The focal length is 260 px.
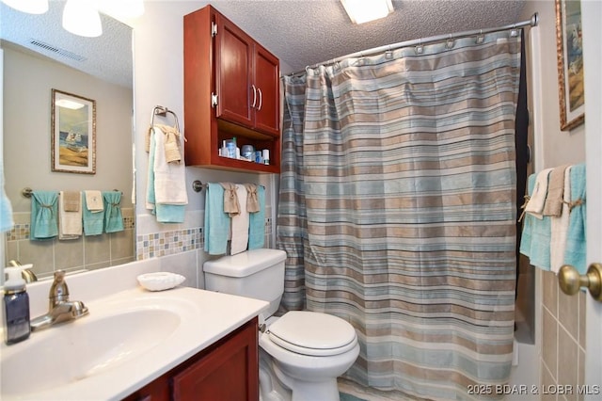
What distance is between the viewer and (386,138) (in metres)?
1.51

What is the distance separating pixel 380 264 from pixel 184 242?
1.07m

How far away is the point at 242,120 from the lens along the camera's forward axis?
136 centimetres

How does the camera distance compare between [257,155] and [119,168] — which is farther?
[257,155]

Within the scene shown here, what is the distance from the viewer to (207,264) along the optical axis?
1.34 metres

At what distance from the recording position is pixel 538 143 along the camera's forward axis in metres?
1.26

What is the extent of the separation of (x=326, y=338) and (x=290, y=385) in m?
0.32

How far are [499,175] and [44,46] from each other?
1897 mm

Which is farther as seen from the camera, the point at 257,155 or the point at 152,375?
the point at 257,155

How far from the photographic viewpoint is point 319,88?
5.57ft

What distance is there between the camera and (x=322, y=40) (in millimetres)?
1801

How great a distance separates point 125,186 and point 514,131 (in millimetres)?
1805

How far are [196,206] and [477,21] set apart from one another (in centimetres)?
203

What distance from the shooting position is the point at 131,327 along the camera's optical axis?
837 mm

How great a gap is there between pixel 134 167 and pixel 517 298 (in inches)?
86.1

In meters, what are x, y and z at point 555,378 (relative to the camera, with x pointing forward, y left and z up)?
(1.08, -1.05, -0.73)

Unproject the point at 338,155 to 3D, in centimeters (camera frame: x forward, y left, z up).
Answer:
(168, -24, 29)

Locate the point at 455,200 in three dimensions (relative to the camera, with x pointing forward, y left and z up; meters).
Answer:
(1.37, -0.81, 0.00)

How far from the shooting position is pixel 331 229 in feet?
5.50

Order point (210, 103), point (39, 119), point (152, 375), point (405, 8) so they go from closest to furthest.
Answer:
point (152, 375)
point (39, 119)
point (210, 103)
point (405, 8)

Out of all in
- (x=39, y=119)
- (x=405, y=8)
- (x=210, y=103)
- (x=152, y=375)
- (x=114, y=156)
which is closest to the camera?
(x=152, y=375)

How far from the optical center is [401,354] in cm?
150
